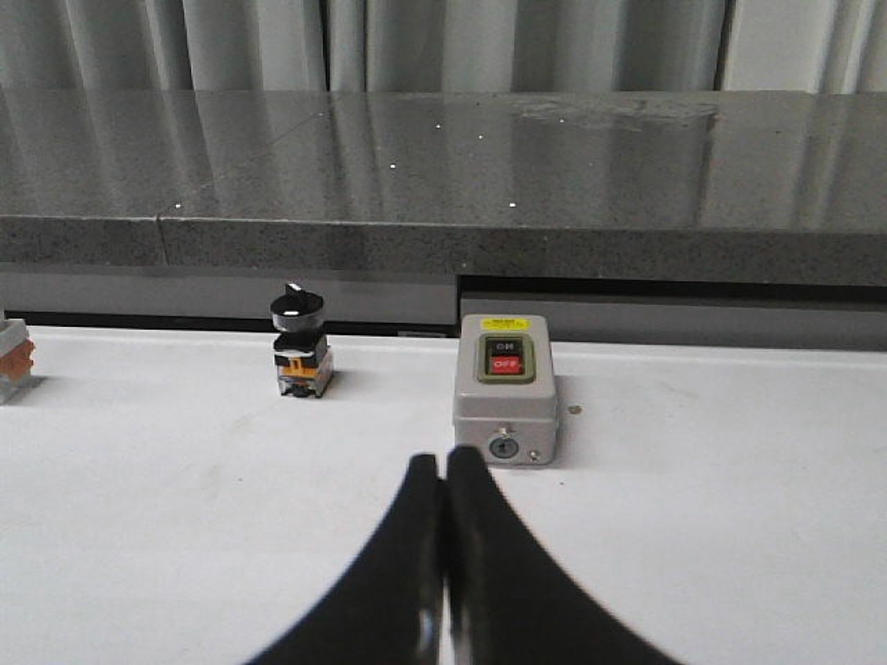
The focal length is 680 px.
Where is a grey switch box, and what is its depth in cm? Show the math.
Position in the image: (506, 394)
Opposite edges: (455, 389), (555, 389)
Apparent size = 555 - 455 = 100 px
Actual size ~ 5.5 cm
Distance = focal length * actual size / apparent size = 680 * 5.5 / 100 = 37.4 cm
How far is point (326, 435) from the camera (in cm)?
42.6
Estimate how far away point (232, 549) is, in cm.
34.3
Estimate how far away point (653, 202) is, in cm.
52.8
